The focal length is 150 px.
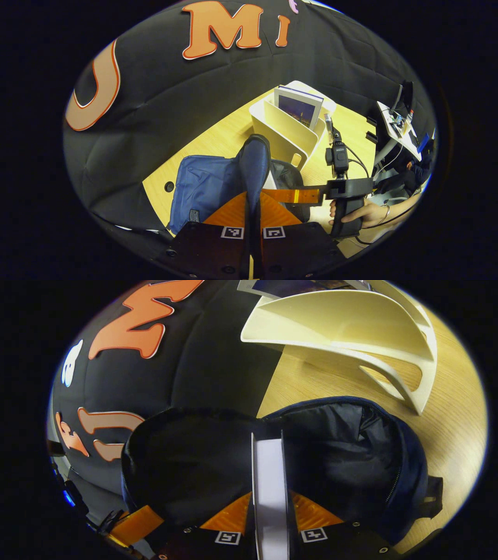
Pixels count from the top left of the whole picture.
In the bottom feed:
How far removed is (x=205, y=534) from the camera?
58 mm

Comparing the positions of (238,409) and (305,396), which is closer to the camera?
(305,396)

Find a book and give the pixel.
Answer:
(270, 476)

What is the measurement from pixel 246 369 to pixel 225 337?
134mm

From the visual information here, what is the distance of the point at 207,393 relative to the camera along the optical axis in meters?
0.43

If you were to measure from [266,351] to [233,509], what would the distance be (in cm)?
46.6

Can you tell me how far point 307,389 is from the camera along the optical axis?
1.035 feet

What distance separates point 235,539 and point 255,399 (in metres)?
0.48

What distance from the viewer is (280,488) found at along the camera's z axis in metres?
0.12

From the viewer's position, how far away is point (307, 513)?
81 mm

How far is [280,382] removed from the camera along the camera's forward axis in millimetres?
428

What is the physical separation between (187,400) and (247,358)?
22.8 centimetres

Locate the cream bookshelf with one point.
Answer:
(351,319)

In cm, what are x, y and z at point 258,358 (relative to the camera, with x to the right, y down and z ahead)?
(2.5, -21.9, 42.8)

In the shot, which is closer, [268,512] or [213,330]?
[268,512]

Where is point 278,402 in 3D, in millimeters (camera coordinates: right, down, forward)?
(85, -58, 419)

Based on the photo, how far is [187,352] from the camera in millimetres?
340

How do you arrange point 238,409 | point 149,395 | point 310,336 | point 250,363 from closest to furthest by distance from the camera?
point 310,336
point 149,395
point 250,363
point 238,409

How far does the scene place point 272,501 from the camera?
111 mm
